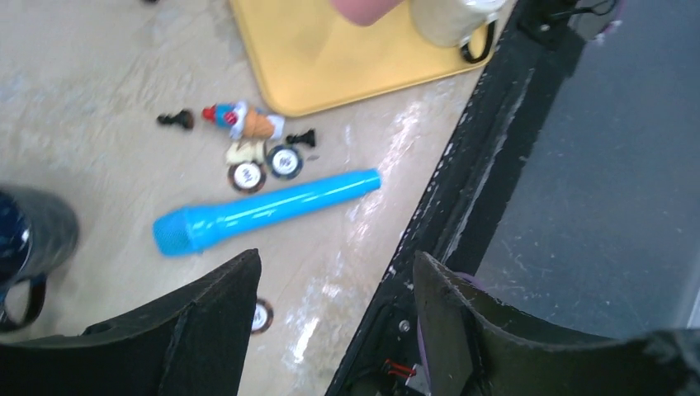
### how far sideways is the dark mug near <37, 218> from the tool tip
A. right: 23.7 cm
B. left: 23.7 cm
B

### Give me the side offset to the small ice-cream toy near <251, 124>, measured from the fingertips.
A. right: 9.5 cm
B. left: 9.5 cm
B

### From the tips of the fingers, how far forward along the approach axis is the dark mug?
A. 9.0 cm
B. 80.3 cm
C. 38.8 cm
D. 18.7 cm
A

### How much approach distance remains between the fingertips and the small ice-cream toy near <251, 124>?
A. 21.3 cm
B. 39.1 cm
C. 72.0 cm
A

